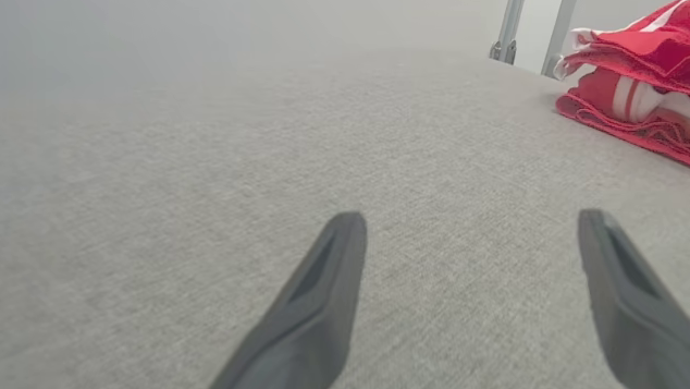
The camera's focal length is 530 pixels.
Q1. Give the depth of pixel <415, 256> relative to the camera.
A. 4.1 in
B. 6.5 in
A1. B

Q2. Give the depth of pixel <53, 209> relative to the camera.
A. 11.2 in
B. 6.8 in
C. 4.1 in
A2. B

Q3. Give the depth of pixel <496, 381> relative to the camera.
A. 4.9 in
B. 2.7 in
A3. A

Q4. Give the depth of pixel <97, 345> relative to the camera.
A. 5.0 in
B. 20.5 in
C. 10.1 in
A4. A

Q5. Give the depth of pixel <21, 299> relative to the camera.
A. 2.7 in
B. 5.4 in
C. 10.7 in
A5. B

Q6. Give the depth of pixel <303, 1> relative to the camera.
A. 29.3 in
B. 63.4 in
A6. A

